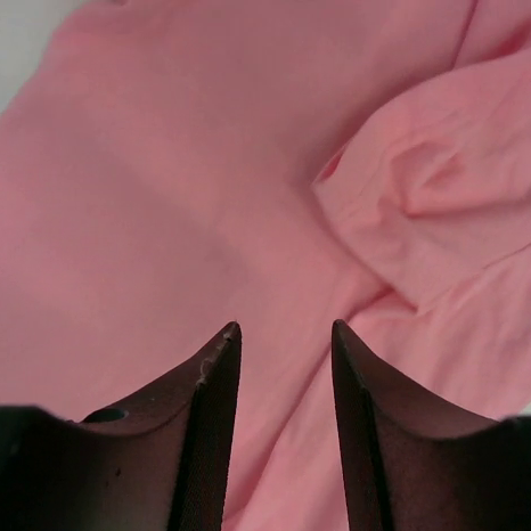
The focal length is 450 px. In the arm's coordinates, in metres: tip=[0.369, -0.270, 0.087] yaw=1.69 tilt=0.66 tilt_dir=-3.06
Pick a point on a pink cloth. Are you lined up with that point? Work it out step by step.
Pink cloth: pixel (139, 207)
Where the gripper would land if lowered vertically: (279, 280)
Gap right in the image ~ -0.065 m
Gap up in the image ~ 0.036 m
Image right, in the arm's axes = (cos(yaw), sin(yaw)) = (cos(1.69), sin(1.69)) = (-0.119, 0.993)
Image up, in the arm's axes = (-sin(yaw), cos(yaw)) = (-0.993, -0.119)
Move = gap right * image right + gap up * image up = -0.065 * (-0.119, 0.993) + 0.036 * (-0.993, -0.119) = (-0.028, -0.069) m
New position = tip + move = (0.369, -0.270) + (-0.028, -0.069) = (0.341, -0.339) m
Length of the move = sqrt((-0.028)**2 + (-0.069)**2) = 0.074 m
Lined up (within 0.02 m)? 0.074 >= 0.02, so no
